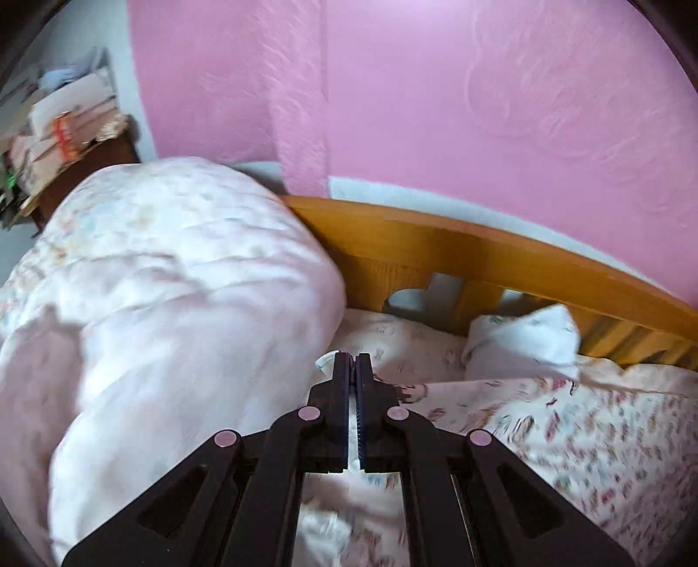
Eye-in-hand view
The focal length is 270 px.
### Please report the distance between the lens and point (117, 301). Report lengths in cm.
19.6 centimetres

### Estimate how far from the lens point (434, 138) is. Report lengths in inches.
9.4 inches

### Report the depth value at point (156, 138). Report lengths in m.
0.471 metres

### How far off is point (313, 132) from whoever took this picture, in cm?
27.6 centimetres

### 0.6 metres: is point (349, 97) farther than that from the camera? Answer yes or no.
No

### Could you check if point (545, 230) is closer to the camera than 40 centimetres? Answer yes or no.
Yes

